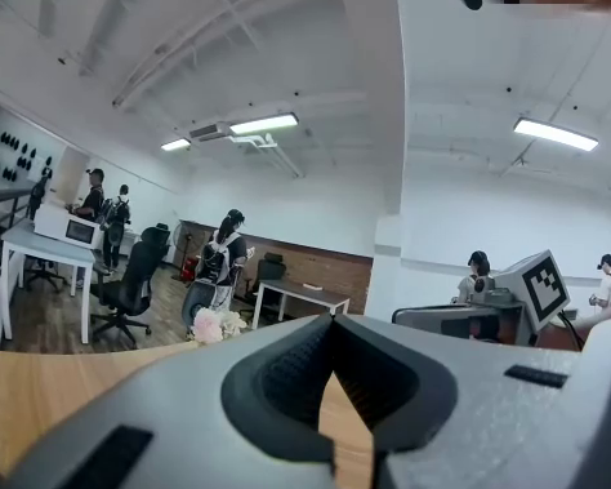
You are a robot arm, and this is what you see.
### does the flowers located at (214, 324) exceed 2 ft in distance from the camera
no

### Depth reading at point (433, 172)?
about 8.7 ft

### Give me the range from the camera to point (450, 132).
about 6.7 ft

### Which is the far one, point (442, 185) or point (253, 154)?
point (253, 154)

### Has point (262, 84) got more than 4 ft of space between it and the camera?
yes

